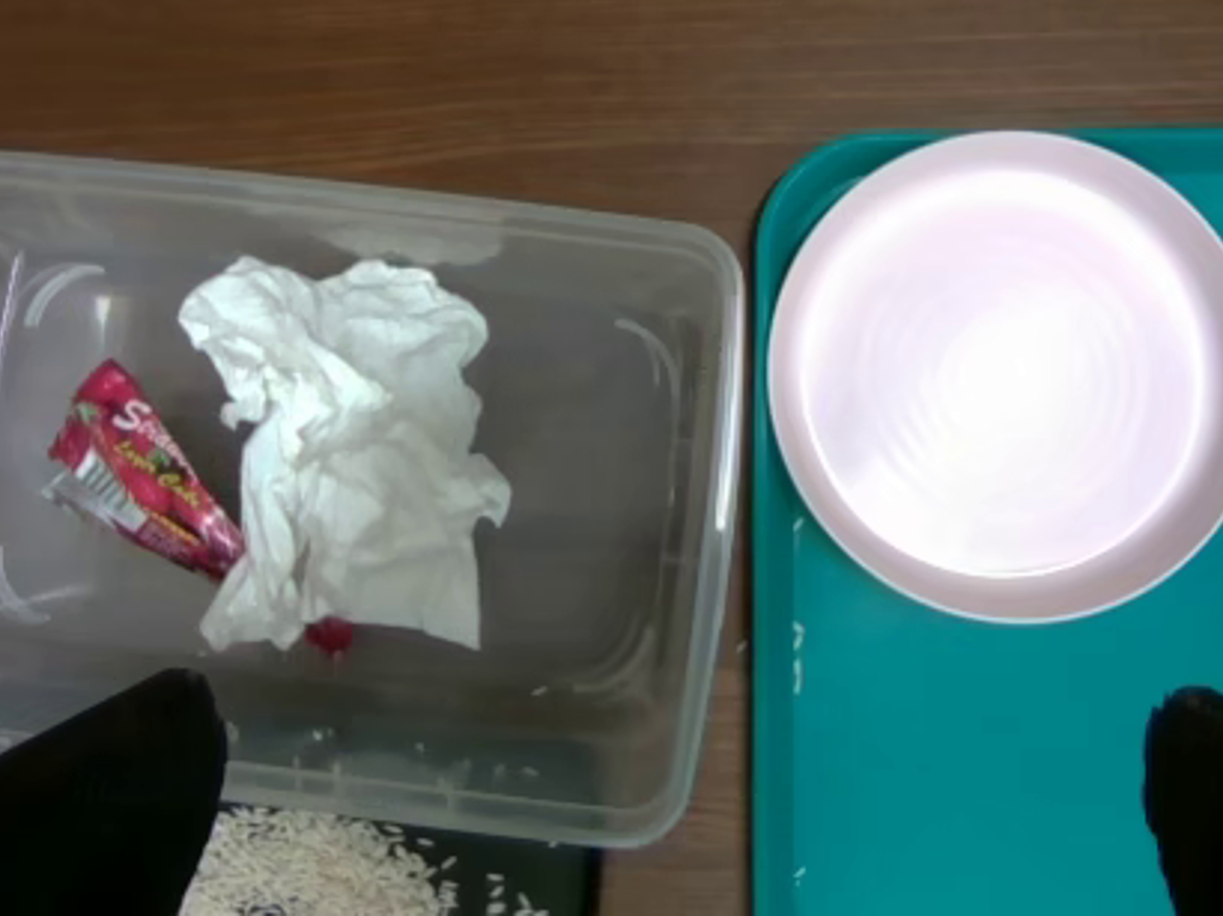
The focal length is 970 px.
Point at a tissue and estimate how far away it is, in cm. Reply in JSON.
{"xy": [338, 350], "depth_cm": 34.9}
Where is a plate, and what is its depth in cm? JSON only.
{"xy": [1021, 377], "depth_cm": 38.4}
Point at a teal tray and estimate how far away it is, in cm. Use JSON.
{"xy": [947, 750], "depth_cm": 37.2}
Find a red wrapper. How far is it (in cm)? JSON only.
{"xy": [126, 481], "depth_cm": 35.2}
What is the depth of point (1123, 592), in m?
0.362
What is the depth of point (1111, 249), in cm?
38.5
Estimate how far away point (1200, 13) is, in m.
0.400
